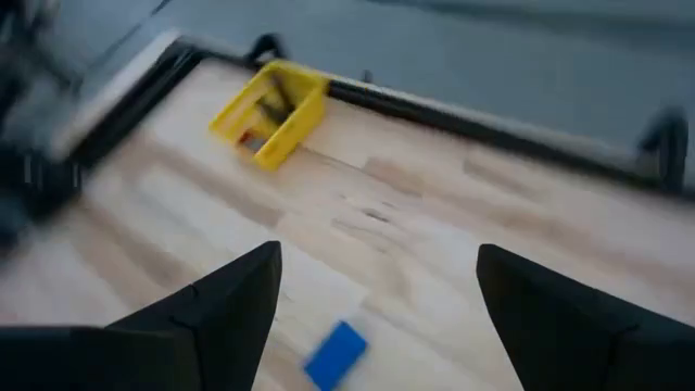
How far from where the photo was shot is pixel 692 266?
33.1cm

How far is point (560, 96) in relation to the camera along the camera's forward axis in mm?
1588

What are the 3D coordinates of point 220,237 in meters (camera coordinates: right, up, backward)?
(-0.170, -0.053, -0.472)

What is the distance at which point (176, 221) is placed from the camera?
504 millimetres

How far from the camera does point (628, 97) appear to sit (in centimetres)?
150.6

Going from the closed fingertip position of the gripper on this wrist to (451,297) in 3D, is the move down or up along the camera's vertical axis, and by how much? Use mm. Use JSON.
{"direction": "down", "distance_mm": 86}

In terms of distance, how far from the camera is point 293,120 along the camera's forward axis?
0.471 metres

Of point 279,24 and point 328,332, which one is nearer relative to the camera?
point 328,332

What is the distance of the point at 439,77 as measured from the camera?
1.818 m

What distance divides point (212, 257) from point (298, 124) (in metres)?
0.212

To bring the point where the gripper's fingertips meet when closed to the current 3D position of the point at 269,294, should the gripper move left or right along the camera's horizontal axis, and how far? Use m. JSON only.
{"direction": "left", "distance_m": 0.031}

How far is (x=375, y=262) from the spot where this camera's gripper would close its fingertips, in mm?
302

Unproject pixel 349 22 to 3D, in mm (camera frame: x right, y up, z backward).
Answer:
(14, 1121, -2238)

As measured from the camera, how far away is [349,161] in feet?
1.596

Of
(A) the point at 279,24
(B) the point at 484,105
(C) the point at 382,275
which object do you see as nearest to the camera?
(C) the point at 382,275

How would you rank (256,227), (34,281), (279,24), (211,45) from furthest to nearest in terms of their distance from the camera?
(279,24), (211,45), (34,281), (256,227)

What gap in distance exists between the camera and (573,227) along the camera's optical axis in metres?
0.373

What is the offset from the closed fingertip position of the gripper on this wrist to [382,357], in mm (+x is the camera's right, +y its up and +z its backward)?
(26, -143, -244)

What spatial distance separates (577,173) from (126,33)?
3201 mm

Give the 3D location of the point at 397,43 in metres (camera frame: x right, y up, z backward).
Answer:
(0.296, 0.891, -2.031)

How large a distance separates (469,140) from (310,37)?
206.9 centimetres

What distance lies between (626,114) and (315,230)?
5.374 ft

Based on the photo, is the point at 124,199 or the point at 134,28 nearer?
the point at 124,199

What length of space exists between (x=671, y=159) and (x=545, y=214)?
0.128 metres

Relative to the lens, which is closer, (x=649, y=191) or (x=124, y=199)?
(x=649, y=191)

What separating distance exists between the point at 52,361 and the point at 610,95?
77.48 inches

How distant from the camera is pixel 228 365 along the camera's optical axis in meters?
0.071
